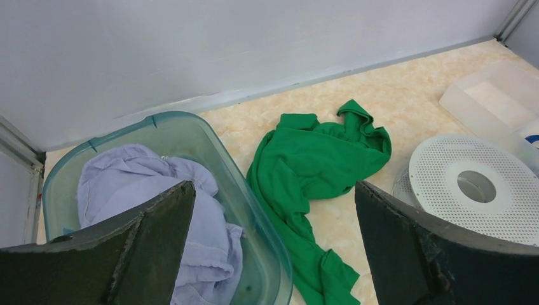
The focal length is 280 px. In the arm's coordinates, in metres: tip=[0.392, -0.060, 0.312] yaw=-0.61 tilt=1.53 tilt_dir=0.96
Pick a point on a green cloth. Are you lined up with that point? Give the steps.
Green cloth: pixel (315, 157)
Spot straight below the gripper: (278, 281)
Offset right in the image ≈ 0.061 m
Offset up in the image ≈ 0.190 m
Image right, in the arm's axes = (cos(yaw), sin(yaw)) = (cos(-0.61), sin(-0.61)) = (0.820, -0.573)
Image up, in the arm's axes = (-sin(yaw), cos(yaw)) = (0.573, 0.820)
Move = offset right × image right + offset up × image up = 0.061 × (0.820, -0.573) + 0.190 × (0.573, 0.820) = (0.159, 0.121) m
Target = tip + move = (0.392, -0.060) + (0.159, 0.121) = (0.551, 0.061) m
Length of the move = √(0.159² + 0.121²) = 0.200 m
Lined up (within 0.02 m)? 0.200 ≥ 0.02, so no
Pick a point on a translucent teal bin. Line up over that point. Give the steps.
Translucent teal bin: pixel (177, 133)
Spot straight below the gripper: (278, 281)
Offset right in the image ≈ -0.172 m
Offset up in the image ≈ 0.237 m
Image right, in the arm's axes = (cos(yaw), sin(yaw)) = (cos(-0.61), sin(-0.61)) = (0.820, -0.573)
Image up, in the arm's axes = (-sin(yaw), cos(yaw)) = (0.573, 0.820)
Move = offset right × image right + offset up × image up = -0.172 × (0.820, -0.573) + 0.237 × (0.573, 0.820) = (-0.005, 0.293) m
Target = tip + move = (0.392, -0.060) + (-0.005, 0.293) = (0.387, 0.233) m
Length of the move = √((-0.005)² + 0.293²) = 0.293 m
Lined up to begin with (within 0.02 m)? 0.293 ≥ 0.02, so no
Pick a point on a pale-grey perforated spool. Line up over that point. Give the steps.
Pale-grey perforated spool: pixel (461, 166)
Spot straight below the gripper: (278, 281)
Offset right in the image ≈ 0.288 m
Offset up in the image ≈ 0.169 m
Image right, in the arm's axes = (cos(yaw), sin(yaw)) = (cos(-0.61), sin(-0.61)) = (0.820, -0.573)
Image up, in the arm's axes = (-sin(yaw), cos(yaw)) = (0.573, 0.820)
Move = offset right × image right + offset up × image up = 0.288 × (0.820, -0.573) + 0.169 × (0.573, 0.820) = (0.333, -0.026) m
Target = tip + move = (0.392, -0.060) + (0.333, -0.026) = (0.725, -0.086) m
Length of the move = √(0.333² + (-0.026)²) = 0.334 m
Lined up to begin with (within 0.02 m)? 0.334 ≥ 0.02, so no
